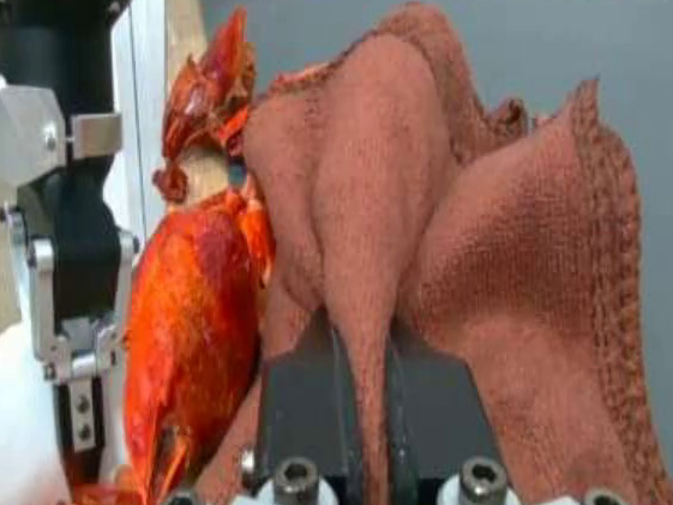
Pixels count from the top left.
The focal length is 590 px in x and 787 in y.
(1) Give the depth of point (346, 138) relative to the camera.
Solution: 15.5 centimeters from the camera.
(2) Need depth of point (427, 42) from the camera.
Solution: Its depth is about 18.5 centimeters.
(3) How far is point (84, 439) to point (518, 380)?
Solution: Around 21.0 centimeters, point to point.
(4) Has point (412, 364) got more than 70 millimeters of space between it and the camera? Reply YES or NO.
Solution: YES.
